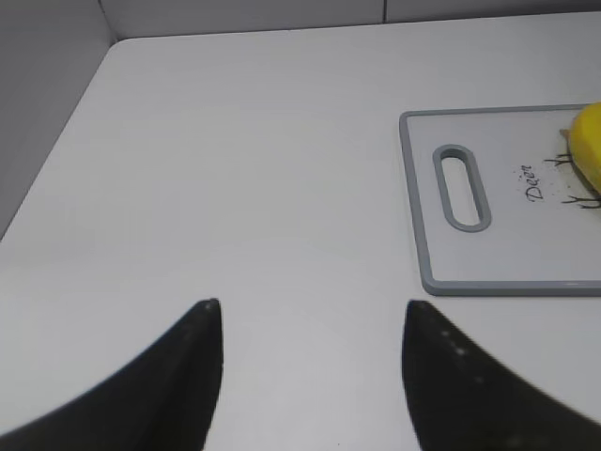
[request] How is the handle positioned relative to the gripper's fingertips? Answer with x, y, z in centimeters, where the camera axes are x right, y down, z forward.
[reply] (15.0, -9.4, 34.7)
